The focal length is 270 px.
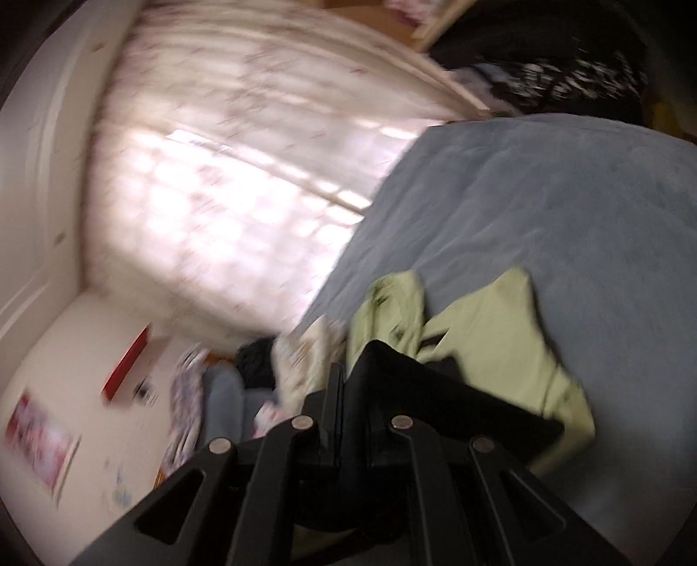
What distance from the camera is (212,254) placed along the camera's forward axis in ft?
4.766

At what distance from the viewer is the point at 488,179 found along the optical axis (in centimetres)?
44.1

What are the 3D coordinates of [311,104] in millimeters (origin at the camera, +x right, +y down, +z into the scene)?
(-177, -897, 979)

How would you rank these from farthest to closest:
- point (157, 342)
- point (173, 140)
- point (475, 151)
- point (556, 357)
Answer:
point (157, 342), point (173, 140), point (475, 151), point (556, 357)

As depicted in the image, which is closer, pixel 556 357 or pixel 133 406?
pixel 556 357

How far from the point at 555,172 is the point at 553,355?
271 millimetres

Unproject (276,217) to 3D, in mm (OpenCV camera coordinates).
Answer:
(-394, -439, 1358)

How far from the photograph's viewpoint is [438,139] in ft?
2.460

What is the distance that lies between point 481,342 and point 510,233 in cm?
17.8

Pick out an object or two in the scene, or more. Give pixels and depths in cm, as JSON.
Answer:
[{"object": "green fabric", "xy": [492, 331], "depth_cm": 30.3}]

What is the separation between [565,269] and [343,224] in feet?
4.102

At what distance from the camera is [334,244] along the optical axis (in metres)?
1.460

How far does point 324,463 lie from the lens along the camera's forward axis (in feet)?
0.212

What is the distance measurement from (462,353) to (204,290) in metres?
1.680

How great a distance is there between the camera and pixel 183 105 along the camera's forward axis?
923 mm

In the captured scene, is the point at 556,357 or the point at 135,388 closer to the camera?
the point at 556,357

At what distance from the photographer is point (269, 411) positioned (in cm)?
105.2

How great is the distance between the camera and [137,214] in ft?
4.095
